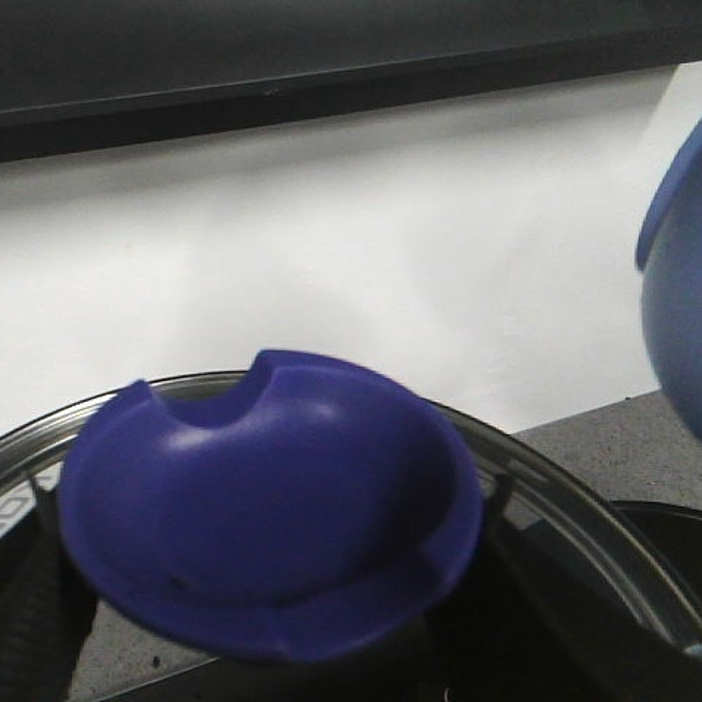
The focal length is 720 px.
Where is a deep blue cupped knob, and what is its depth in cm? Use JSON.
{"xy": [268, 517], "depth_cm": 10.3}
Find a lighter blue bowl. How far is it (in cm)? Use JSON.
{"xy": [698, 290], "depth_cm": 22.0}
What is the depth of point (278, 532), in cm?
10.2
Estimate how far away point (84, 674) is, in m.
0.433
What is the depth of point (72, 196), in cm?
36.5
